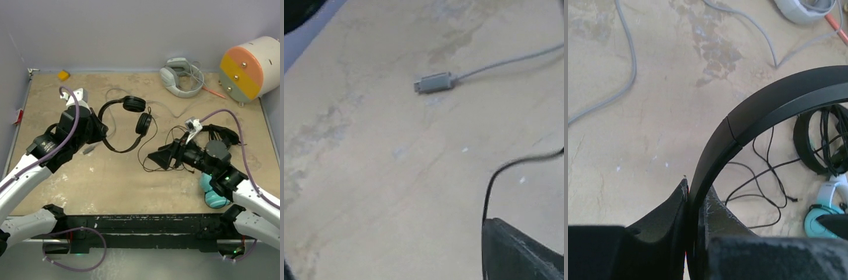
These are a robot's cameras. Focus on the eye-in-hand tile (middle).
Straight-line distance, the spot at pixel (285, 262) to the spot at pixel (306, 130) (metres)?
0.196 m.
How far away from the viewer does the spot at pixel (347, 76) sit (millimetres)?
609 mm.
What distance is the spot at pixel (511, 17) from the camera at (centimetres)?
49.6 cm.
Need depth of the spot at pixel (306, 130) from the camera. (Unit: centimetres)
59.6 cm.
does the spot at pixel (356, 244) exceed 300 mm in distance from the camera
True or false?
True.
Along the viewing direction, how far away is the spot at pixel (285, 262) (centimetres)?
47.8 cm.
